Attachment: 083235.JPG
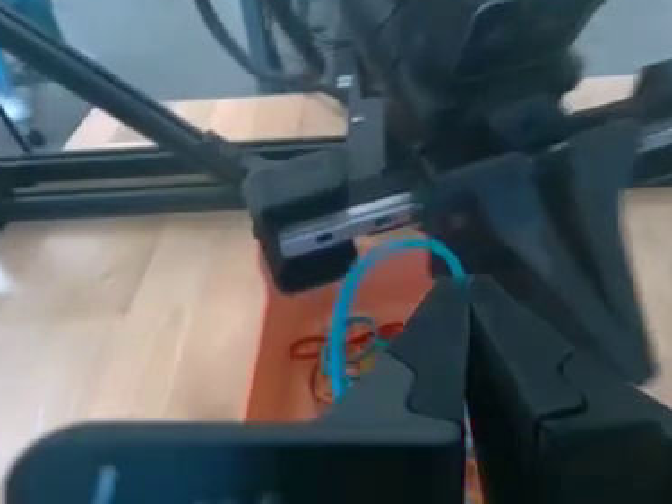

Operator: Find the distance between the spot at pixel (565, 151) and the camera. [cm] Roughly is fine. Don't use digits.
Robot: seventeen centimetres
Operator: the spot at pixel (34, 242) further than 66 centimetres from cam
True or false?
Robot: false
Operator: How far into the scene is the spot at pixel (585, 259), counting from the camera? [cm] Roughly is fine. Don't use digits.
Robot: seventeen centimetres
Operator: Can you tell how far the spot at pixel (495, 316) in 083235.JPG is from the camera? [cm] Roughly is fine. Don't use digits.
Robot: nine centimetres
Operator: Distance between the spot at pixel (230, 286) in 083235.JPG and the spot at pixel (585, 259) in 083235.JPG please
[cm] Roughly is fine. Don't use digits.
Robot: thirty centimetres
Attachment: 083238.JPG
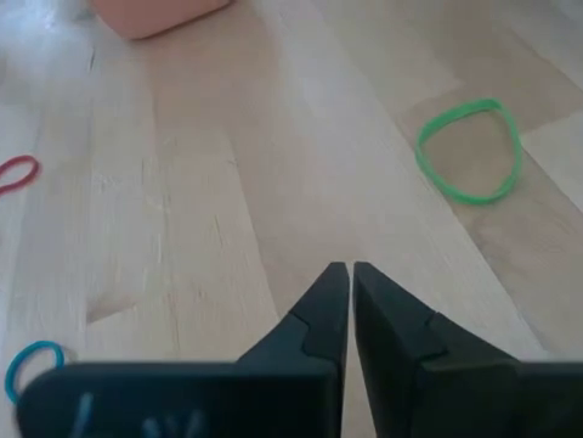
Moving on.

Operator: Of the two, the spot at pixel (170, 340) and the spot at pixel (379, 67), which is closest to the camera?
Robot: the spot at pixel (170, 340)
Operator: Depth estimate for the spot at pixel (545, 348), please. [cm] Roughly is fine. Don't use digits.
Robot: fourteen centimetres
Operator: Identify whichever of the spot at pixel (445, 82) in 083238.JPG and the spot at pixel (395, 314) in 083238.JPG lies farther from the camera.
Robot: the spot at pixel (445, 82) in 083238.JPG
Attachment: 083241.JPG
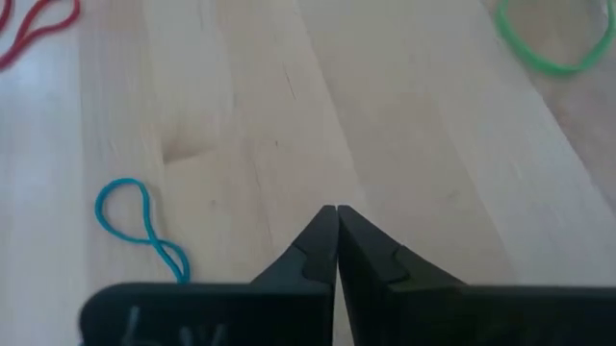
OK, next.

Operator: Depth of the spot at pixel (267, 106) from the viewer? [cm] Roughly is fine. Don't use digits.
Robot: seventeen centimetres
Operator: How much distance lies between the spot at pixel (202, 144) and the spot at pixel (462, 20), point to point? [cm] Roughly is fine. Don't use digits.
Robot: fifteen centimetres
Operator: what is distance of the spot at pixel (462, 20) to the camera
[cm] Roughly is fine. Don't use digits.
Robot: sixteen centimetres
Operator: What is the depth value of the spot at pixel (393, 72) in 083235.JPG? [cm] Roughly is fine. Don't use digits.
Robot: twenty-one centimetres
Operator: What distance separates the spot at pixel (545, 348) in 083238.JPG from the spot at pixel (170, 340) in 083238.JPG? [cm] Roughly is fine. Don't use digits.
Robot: sixteen centimetres
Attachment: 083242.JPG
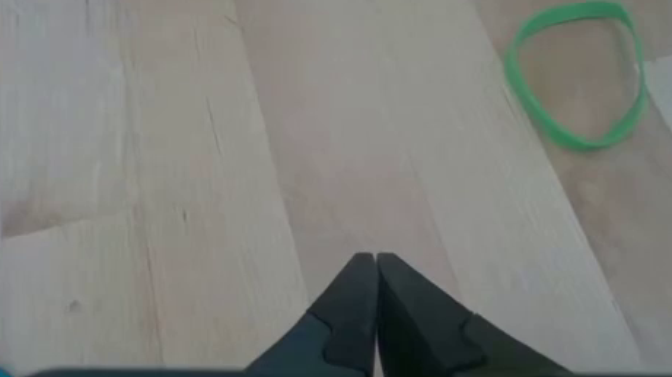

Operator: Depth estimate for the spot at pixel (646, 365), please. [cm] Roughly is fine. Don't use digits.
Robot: fourteen centimetres
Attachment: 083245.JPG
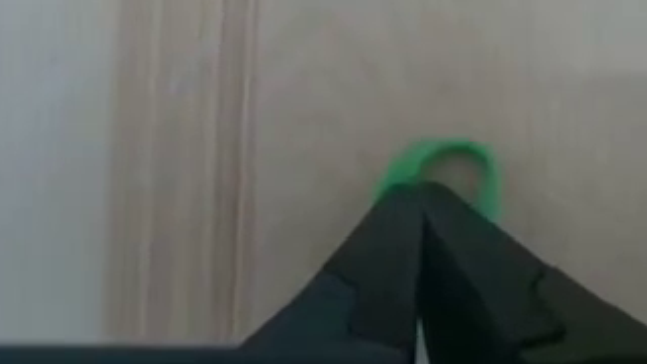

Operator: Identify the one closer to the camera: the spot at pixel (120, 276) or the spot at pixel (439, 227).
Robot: the spot at pixel (439, 227)
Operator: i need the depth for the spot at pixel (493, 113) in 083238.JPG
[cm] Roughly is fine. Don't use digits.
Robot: twenty centimetres
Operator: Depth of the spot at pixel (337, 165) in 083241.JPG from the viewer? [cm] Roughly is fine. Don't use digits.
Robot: fifteen centimetres
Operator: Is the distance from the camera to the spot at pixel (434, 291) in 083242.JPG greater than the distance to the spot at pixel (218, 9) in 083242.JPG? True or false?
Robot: false
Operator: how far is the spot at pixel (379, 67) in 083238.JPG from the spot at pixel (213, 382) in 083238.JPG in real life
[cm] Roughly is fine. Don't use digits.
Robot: twenty-five centimetres
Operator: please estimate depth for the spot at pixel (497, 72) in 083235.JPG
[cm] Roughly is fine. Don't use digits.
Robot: eighteen centimetres
